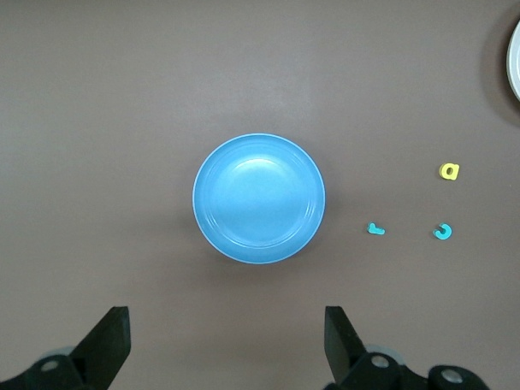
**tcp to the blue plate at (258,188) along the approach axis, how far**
about 14 inches

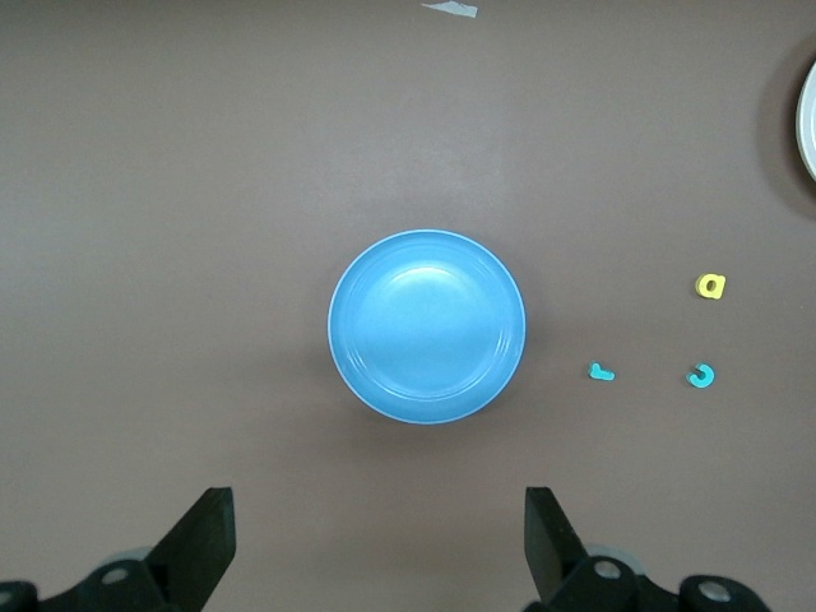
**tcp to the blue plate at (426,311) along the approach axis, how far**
about 14 inches

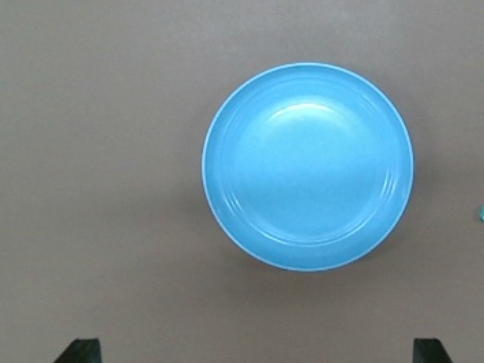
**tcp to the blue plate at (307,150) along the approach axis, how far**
about 14 inches

